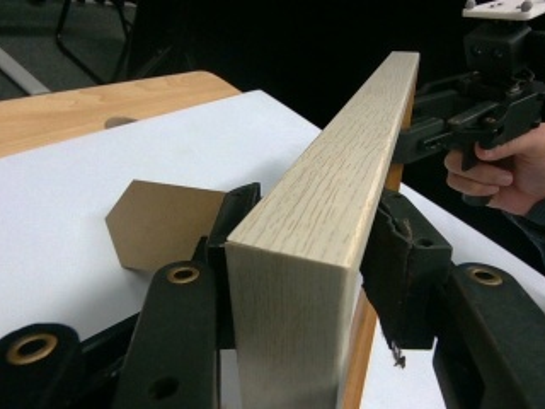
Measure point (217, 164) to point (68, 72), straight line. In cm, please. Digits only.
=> 149.5
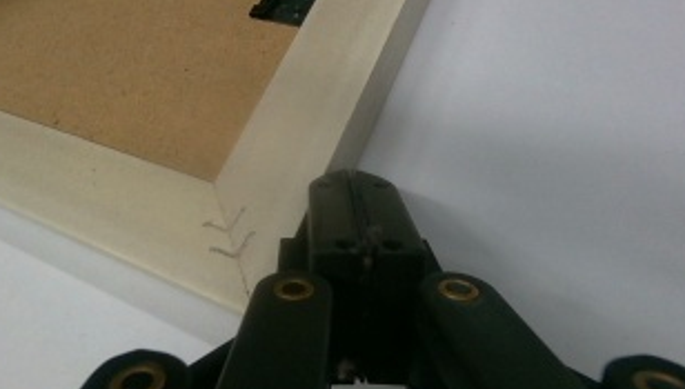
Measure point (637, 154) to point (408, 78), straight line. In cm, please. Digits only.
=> 5.7
